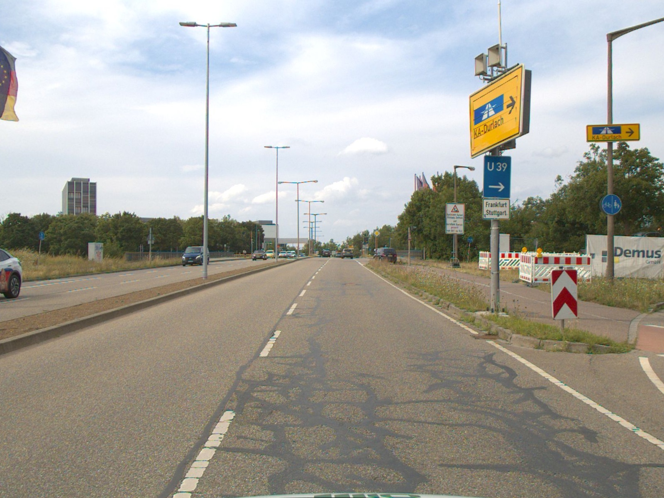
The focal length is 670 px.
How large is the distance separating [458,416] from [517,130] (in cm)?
867

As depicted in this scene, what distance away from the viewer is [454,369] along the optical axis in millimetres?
8447

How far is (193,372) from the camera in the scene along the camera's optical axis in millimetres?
8024

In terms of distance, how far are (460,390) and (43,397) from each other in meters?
4.30

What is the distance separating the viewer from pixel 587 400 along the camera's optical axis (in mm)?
6930

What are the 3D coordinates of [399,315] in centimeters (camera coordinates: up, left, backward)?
(-141, -153, -1507)

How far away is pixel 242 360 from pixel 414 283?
17058mm

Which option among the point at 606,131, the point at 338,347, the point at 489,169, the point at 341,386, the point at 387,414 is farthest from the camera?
the point at 606,131

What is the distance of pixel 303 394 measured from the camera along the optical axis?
696cm

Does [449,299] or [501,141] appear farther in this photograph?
[449,299]

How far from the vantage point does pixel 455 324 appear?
43.7 feet

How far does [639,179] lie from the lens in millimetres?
52817

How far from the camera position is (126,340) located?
10615 millimetres

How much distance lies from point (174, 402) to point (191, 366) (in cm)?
193

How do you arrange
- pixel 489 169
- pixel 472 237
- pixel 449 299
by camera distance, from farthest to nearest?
pixel 472 237, pixel 449 299, pixel 489 169

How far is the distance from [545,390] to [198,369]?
407 cm

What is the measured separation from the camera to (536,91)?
45.2 feet

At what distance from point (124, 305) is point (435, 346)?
793 cm

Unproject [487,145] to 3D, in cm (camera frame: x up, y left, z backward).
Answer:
(219, -344, -1481)

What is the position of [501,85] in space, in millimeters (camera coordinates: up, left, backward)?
(3316, -3607, -14262)

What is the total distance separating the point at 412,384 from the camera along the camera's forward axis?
24.9 ft

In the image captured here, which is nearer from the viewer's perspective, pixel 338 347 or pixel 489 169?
pixel 338 347

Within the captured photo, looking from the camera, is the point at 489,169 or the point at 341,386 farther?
the point at 489,169
